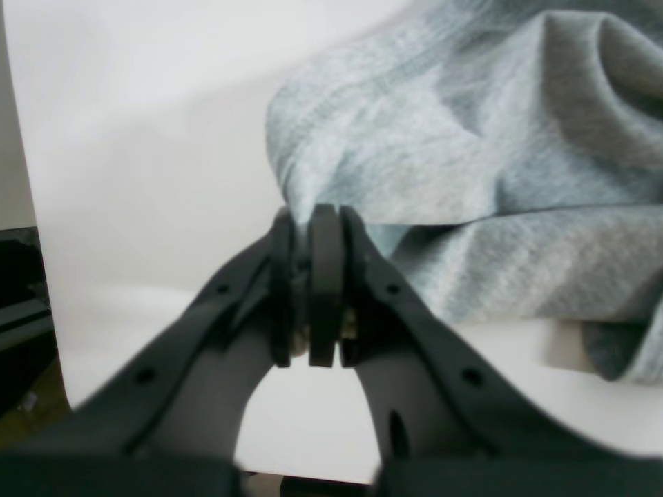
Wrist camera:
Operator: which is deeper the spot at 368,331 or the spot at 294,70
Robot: The spot at 294,70.
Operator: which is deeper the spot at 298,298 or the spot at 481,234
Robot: The spot at 481,234.
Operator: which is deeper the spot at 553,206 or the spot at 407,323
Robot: The spot at 553,206.
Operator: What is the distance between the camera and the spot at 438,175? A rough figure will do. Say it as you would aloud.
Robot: Fifteen centimetres.
